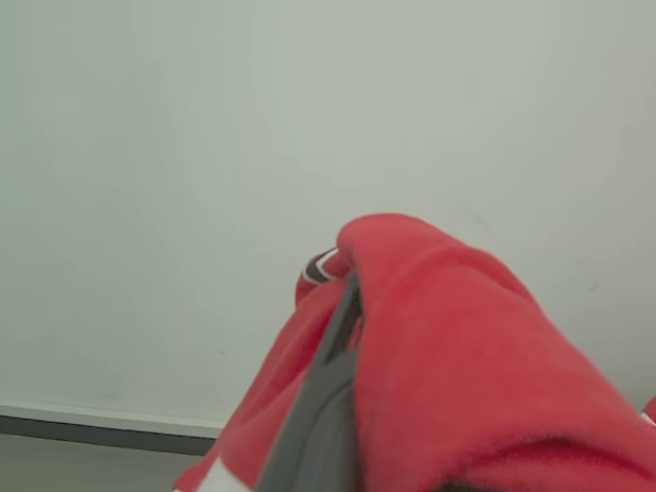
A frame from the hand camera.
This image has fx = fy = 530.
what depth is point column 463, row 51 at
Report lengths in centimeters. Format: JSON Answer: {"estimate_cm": 58}
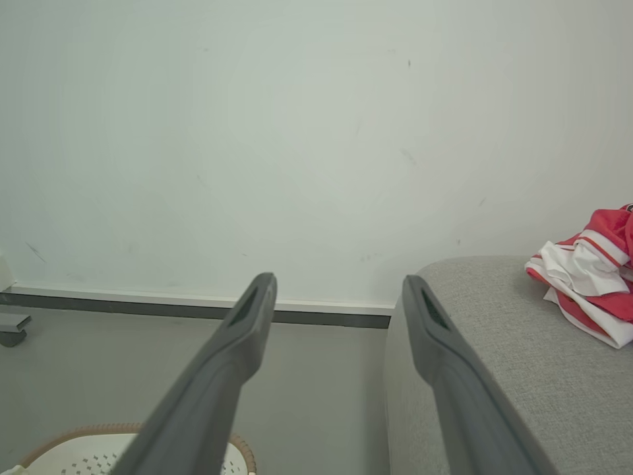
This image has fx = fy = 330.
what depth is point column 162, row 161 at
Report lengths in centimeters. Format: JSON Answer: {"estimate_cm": 71}
